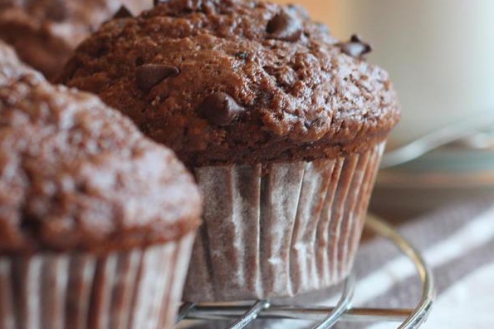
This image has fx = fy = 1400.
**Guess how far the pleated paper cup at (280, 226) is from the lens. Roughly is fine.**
31 centimeters

